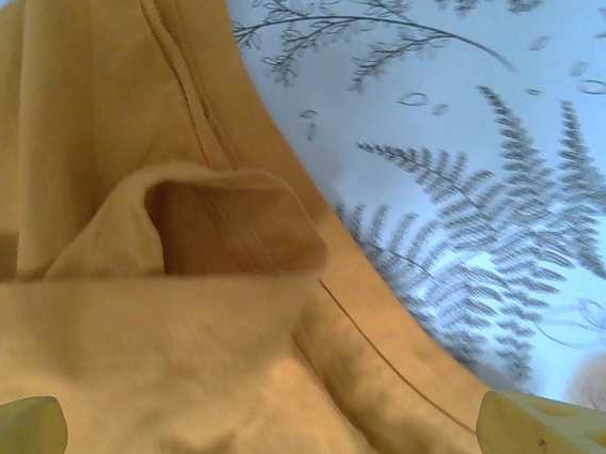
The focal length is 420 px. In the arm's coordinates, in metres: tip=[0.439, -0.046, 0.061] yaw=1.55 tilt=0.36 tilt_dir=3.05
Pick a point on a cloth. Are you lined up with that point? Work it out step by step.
Cloth: at (232, 362)
Spot straight below the gripper: (268, 369)
Error right in the picture ≈ -0.010 m
Error up in the picture ≈ 0.004 m
Picture right, in the arm's axes = (cos(yaw), sin(yaw)) = (cos(1.55), sin(1.55)) = (0.021, 1.000)
Picture up, in the arm's axes = (-sin(yaw), cos(yaw)) = (-1.000, 0.021)
Move = error right * picture right + error up * picture up = -0.010 * (0.021, 1.000) + 0.004 * (-1.000, 0.021) = (-0.004, -0.010) m
Goal = tip + move = (0.439, -0.046) + (-0.004, -0.010) = (0.435, -0.056) m
Length of the move = sqrt((-0.004)^2 + (-0.010)^2) = 0.011 m
Lined up (within 0.02 m)? 0.011 < 0.02, so yes
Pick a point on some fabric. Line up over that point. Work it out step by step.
Fabric: at (469, 196)
Spot straight below the gripper: (268, 369)
Error right in the picture ≈ 0.067 m
Error up in the picture ≈ 0.050 m
Picture right, in the arm's axes = (cos(yaw), sin(yaw)) = (cos(1.55), sin(1.55)) = (0.021, 1.000)
Picture up, in the arm's axes = (-sin(yaw), cos(yaw)) = (-1.000, 0.021)
Move = error right * picture right + error up * picture up = 0.067 * (0.021, 1.000) + 0.050 * (-1.000, 0.021) = (-0.049, 0.068) m
Goal = tip + move = (0.439, -0.046) + (-0.049, 0.068) = (0.390, 0.022) m
Length of the move = sqrt((-0.049)^2 + 0.068^2) = 0.084 m
Lined up to begin with (within 0.02 m)? 0.084 >= 0.02, so no
